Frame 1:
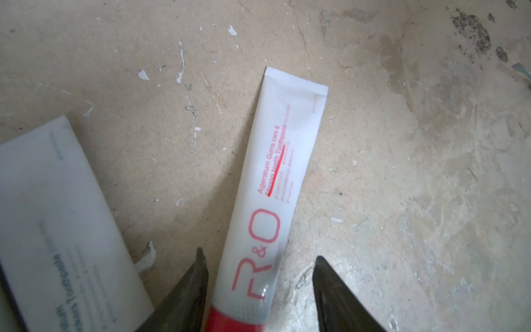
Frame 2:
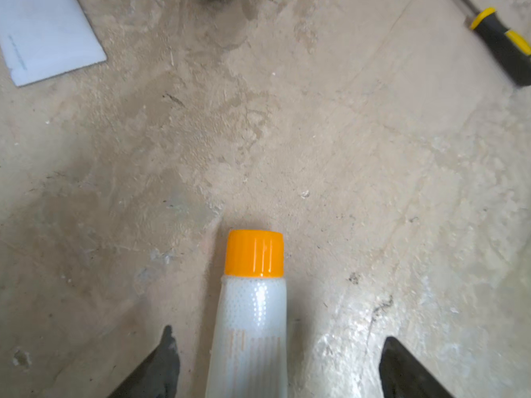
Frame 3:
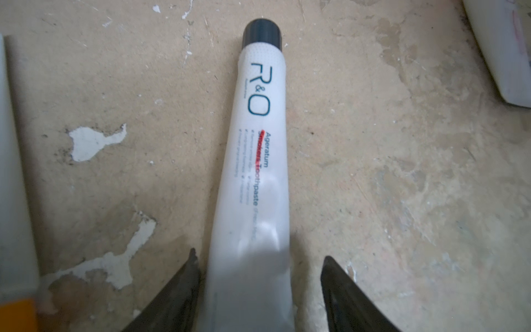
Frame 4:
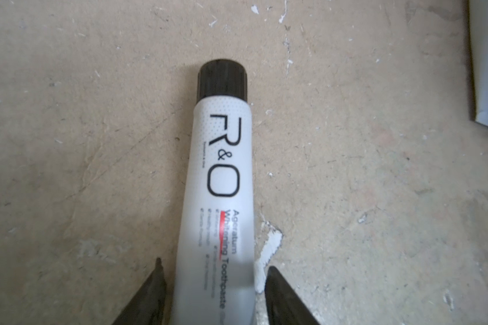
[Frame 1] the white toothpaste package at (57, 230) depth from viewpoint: 3.3in
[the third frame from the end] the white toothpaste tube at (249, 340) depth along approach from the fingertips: 0.4in
